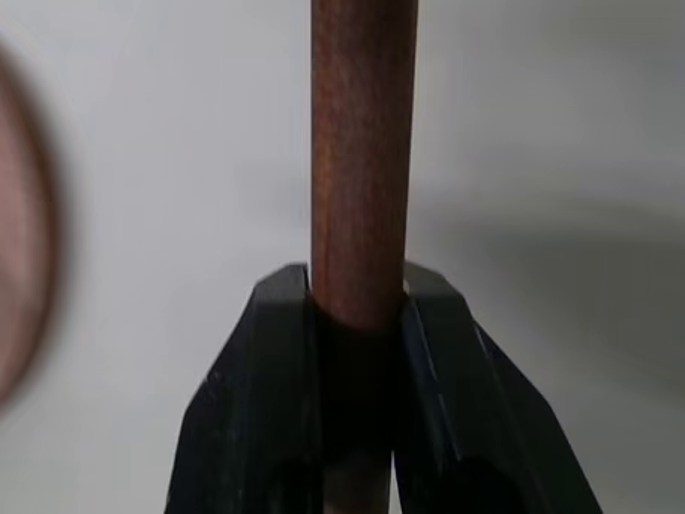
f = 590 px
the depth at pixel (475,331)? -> roughly 7.5 centimeters
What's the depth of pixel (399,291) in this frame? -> roughly 7.7 centimeters
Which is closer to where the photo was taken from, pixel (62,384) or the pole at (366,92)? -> the pole at (366,92)
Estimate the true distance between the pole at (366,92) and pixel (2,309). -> roughly 14.5 centimeters
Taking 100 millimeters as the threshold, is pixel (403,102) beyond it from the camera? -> no
